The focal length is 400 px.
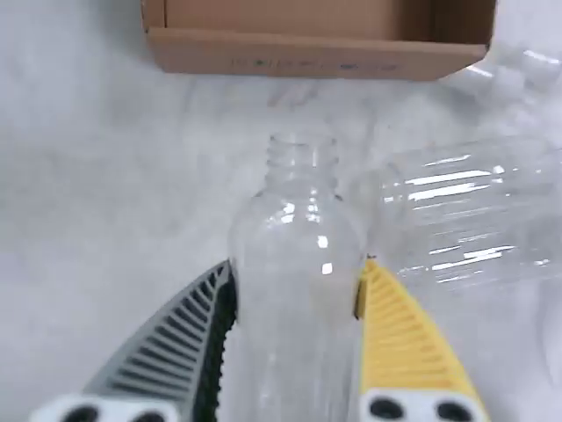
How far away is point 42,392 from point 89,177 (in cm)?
12.0

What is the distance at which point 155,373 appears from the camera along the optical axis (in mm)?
86

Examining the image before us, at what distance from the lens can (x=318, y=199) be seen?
111 millimetres

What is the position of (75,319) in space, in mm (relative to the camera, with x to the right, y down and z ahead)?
(-113, 59, 219)

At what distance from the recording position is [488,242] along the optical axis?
0.252 metres

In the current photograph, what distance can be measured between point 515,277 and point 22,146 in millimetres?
303

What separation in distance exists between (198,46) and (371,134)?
0.370ft

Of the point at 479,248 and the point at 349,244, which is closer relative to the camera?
the point at 349,244

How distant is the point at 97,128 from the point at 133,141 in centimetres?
2.0

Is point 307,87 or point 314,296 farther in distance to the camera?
point 307,87

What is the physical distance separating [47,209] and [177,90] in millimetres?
96

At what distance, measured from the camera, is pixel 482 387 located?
25.6 centimetres

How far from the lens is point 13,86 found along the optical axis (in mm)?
210

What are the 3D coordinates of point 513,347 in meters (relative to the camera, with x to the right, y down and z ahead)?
(0.151, 0.088, 0.259)

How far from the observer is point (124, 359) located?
0.293 ft

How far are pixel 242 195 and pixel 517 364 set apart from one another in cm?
21.1

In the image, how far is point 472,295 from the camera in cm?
25.3

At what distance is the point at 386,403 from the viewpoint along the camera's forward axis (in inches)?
2.98

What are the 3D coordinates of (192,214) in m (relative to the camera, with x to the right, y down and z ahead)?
(-0.051, 0.001, 0.226)

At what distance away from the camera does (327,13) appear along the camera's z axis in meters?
0.226

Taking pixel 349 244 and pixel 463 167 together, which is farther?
pixel 463 167
